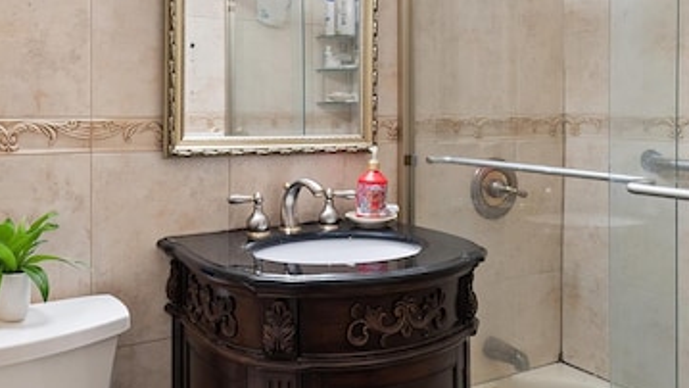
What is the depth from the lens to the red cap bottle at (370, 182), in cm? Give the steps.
Edges: (375, 145), (368, 218)
True size across the view ≈ 19.5 cm
Apparent size = √((375 − 368)² + (218 − 145)²) = 73 px
Focal length ≈ 680 px
Depth = focal length × true size / apparent size = 680 × 19.5 / 73 = 181.6 cm
